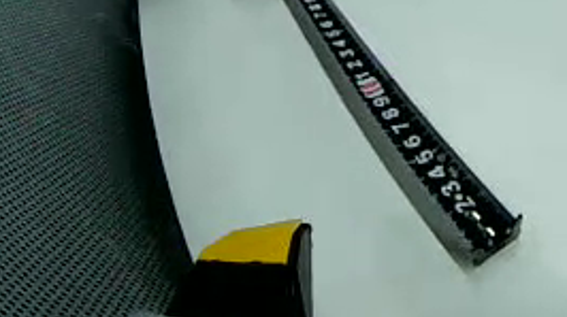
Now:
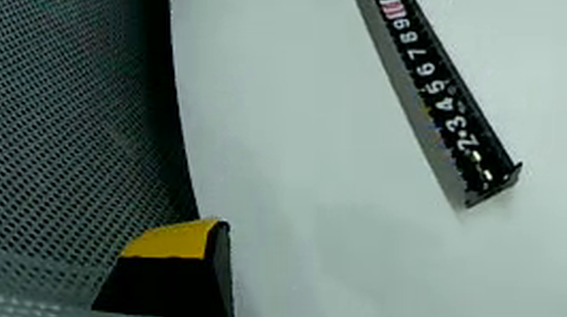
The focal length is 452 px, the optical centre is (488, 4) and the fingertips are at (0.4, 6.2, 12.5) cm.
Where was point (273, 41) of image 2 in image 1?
[259, 133]
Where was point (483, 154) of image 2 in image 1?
[482, 213]
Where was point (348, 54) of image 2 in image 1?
[334, 138]
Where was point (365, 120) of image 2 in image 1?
[361, 198]
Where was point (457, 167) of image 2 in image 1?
[458, 228]
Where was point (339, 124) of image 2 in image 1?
[337, 205]
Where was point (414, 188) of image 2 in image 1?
[419, 253]
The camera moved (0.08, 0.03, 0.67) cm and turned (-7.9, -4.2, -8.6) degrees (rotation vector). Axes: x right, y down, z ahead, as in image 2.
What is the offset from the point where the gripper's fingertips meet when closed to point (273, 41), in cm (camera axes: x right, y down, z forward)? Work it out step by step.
Same point in image 1: (259, 133)
Lens distortion: too large to triangulate
Depth by eye ≈ 21.5 cm
Right of the camera ≈ -11.1 cm
Down from the camera ≈ 1.9 cm
From the fingertips = (right, down, depth) − fingertips = (-11.1, 1.9, 21.5) − (0.4, 6.2, 12.5) = (-11.5, -4.3, 9.0) cm
If I closed now, would that point be between the fingertips? no
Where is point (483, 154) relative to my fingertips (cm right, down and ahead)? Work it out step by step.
Same point in image 1: (482, 213)
Lens distortion: too large to triangulate
Depth by eye ≈ 17.4 cm
Right of the camera ≈ -0.2 cm
Down from the camera ≈ 6.0 cm
From the fingertips = (right, down, depth) − fingertips = (-0.2, 6.0, 17.4) − (0.4, 6.2, 12.5) = (-0.6, -0.2, 4.9) cm
If I closed now, would that point be between the fingertips? no
